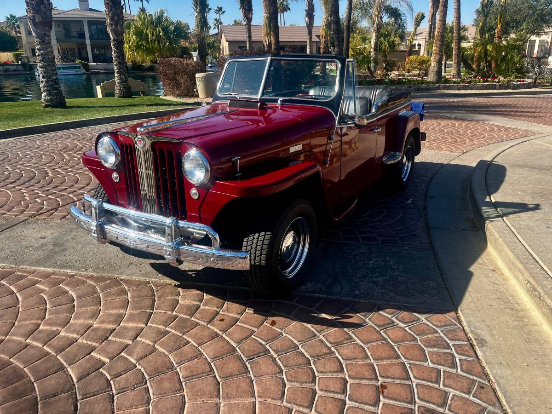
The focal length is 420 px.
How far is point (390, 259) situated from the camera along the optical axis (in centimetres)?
382

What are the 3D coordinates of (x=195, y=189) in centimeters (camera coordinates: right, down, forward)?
(-54, -12, 287)

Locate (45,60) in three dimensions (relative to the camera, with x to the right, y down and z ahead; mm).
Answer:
(-6575, -4197, 12125)

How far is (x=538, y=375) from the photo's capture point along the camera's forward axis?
2.42m

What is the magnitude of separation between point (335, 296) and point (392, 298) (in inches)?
16.8

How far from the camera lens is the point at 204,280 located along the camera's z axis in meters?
3.49

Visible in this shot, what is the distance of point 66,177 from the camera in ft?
20.6

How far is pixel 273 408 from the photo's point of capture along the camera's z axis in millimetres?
2199

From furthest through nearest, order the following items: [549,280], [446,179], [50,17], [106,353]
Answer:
[50,17] > [446,179] > [549,280] > [106,353]

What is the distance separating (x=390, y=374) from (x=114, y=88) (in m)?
17.5

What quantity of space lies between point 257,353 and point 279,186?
3.49 feet

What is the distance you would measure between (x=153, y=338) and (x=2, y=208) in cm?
346

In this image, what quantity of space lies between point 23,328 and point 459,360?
2.83 m

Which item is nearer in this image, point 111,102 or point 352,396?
point 352,396

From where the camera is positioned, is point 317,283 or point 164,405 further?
point 317,283

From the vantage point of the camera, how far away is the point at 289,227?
3.16 meters

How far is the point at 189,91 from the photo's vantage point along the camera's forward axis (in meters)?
16.6

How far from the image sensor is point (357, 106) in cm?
436

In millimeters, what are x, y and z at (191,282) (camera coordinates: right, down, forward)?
(-690, 615, 3473)

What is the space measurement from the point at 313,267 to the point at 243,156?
1273mm

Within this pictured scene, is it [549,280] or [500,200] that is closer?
[549,280]

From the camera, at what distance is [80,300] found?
319 centimetres

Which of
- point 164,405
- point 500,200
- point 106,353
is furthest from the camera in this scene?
point 500,200
